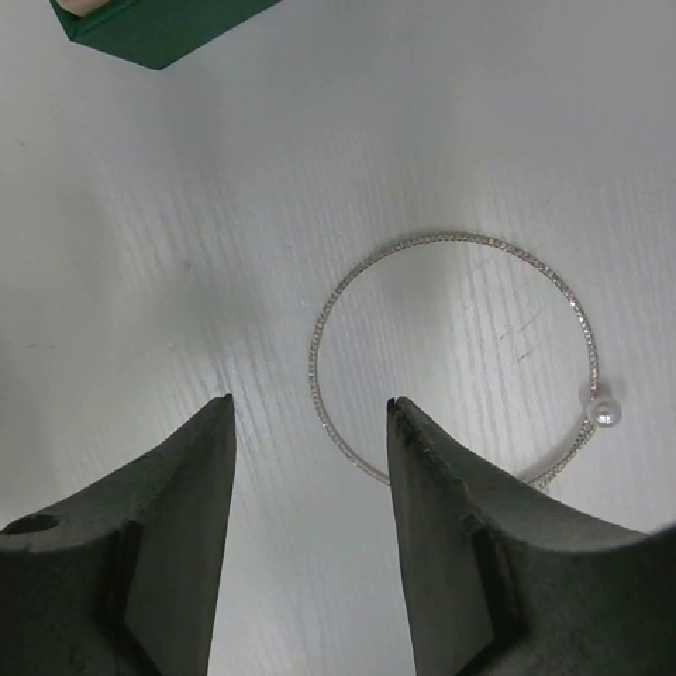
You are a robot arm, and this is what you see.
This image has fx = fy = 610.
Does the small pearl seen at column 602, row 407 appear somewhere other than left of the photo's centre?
Yes

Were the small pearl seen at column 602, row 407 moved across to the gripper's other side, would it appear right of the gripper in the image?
No

